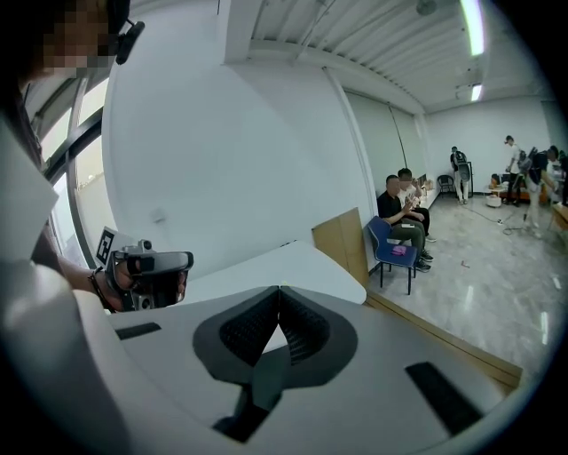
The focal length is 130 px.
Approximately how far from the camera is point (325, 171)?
44.84 inches

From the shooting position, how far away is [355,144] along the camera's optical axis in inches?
48.65

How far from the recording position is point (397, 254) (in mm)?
1177

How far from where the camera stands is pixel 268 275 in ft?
2.04

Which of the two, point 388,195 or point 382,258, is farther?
point 388,195

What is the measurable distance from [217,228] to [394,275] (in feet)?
6.88

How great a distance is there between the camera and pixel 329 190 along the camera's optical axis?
1176mm

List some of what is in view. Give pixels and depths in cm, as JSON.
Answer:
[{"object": "wooden cabinet", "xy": [342, 241], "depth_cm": 127.9}, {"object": "blue chair", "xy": [395, 244], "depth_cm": 130.6}]

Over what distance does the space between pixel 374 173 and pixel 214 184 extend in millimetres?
1996

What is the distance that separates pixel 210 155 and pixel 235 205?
0.41 metres

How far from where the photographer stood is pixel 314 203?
1.14 meters

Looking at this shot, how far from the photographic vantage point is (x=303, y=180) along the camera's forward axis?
1079mm

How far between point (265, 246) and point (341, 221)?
77.3cm

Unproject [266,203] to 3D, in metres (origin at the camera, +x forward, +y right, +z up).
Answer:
(1.000, -0.105, 0.148)

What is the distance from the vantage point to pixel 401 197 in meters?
1.39

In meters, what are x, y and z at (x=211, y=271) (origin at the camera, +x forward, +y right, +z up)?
(0.918, -0.521, -0.363)

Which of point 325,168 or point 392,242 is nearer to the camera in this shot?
point 325,168
